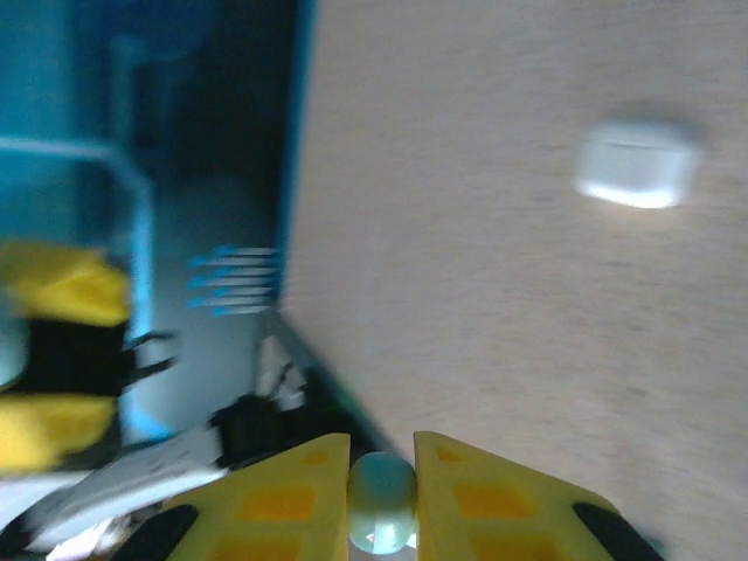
the white case - width ... 6.8 centimetres
the light-blue earbud camera distance ... 8.6 centimetres
the white case z distance from camera ... 24.2 centimetres
